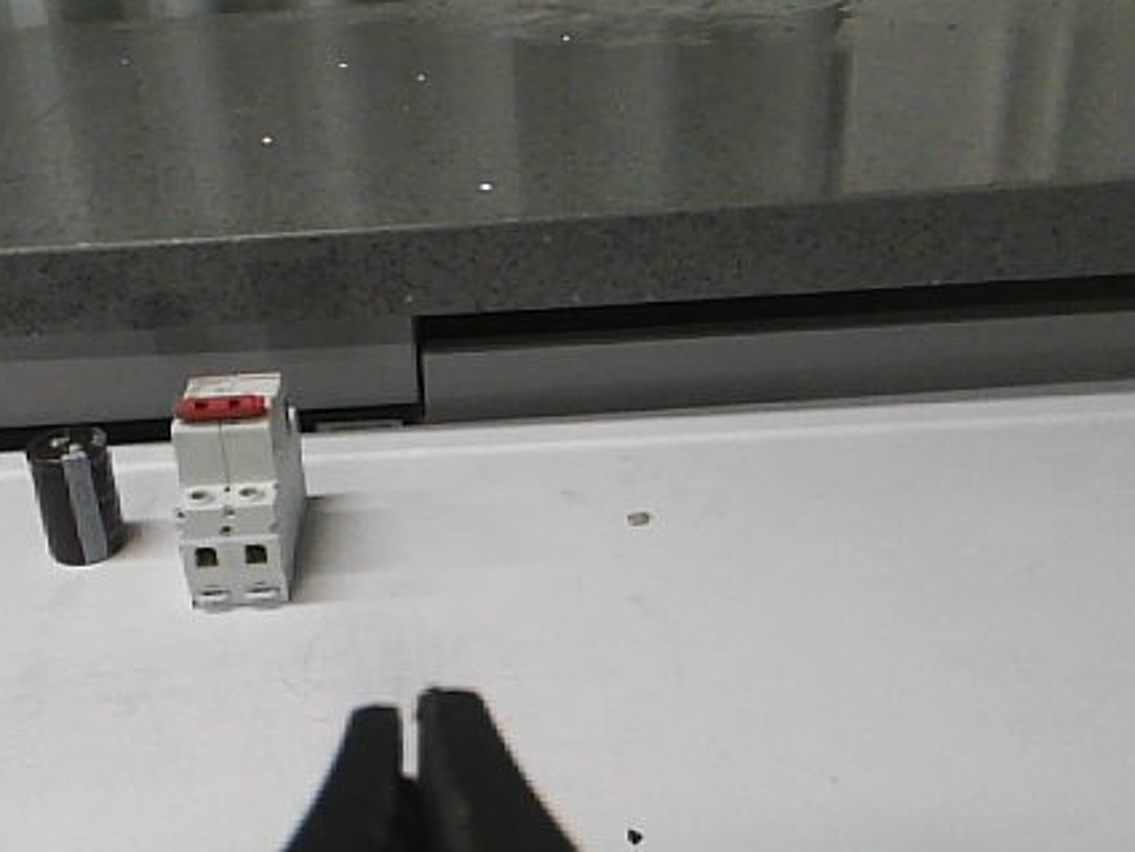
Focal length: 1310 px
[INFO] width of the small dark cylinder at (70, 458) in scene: 0.027 metres
